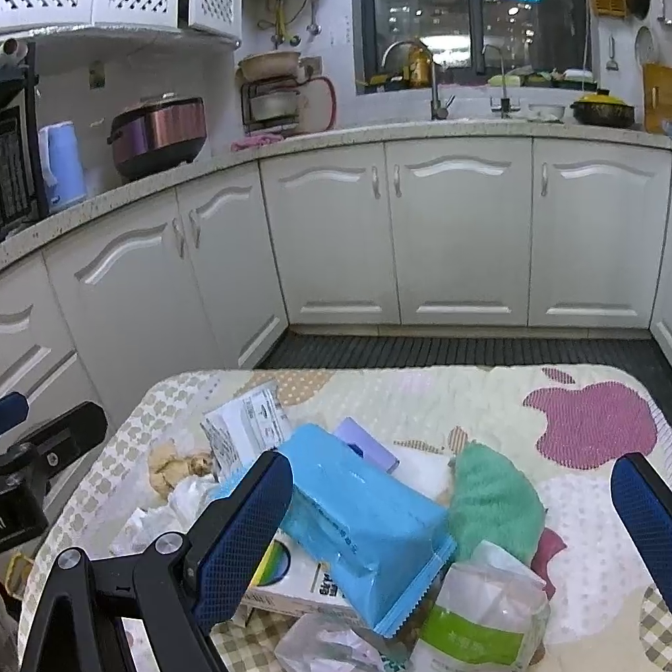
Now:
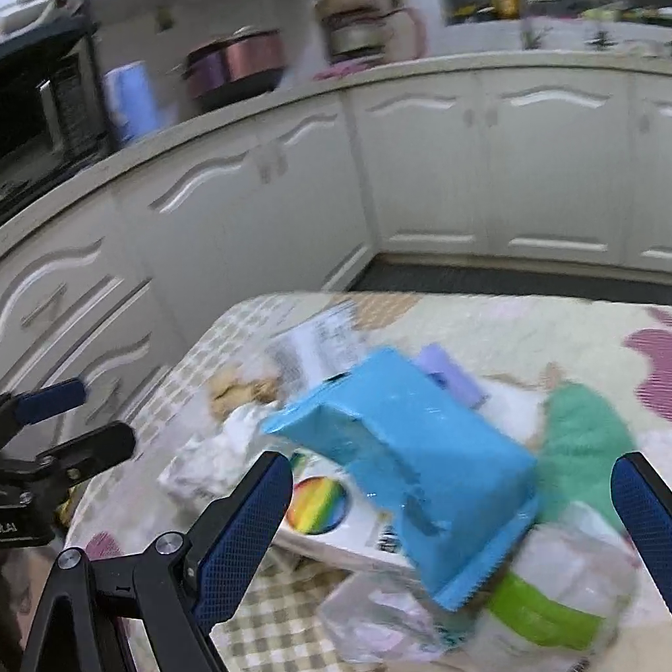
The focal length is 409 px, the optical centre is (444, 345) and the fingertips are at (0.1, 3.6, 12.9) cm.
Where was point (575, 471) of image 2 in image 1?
[481, 517]
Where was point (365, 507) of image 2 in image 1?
[304, 559]
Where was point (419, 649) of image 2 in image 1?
out of view
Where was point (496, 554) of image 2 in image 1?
[421, 590]
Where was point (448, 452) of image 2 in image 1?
[371, 508]
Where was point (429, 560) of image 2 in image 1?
[364, 598]
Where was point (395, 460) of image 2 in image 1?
[327, 517]
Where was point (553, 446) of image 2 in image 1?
[461, 499]
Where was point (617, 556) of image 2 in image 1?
[527, 583]
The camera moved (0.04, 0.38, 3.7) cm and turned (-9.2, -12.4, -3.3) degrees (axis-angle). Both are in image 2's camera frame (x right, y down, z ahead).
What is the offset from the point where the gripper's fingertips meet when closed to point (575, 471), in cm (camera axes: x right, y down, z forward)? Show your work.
Same point in image 1: (481, 517)
Lens distortion: too large to triangulate
Depth by eye: about 19.4 cm
Right of the camera: about 6.7 cm
Down from the camera: about 6.4 cm
Offset = (right, down, depth) - fingertips = (6.7, 6.4, 19.4) - (0.1, 3.6, 12.9) = (6.6, 2.8, 6.5) cm
Between the fingers? no
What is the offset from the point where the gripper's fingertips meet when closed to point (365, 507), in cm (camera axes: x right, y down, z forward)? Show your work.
Same point in image 1: (304, 559)
Lens distortion: too large to triangulate
Depth by eye: about 17.6 cm
Right of the camera: about -3.7 cm
Down from the camera: about 7.5 cm
Offset = (right, down, depth) - fingertips = (-3.7, 7.5, 17.6) - (0.1, 3.6, 12.9) = (-3.8, 3.9, 4.7) cm
Between the fingers? no
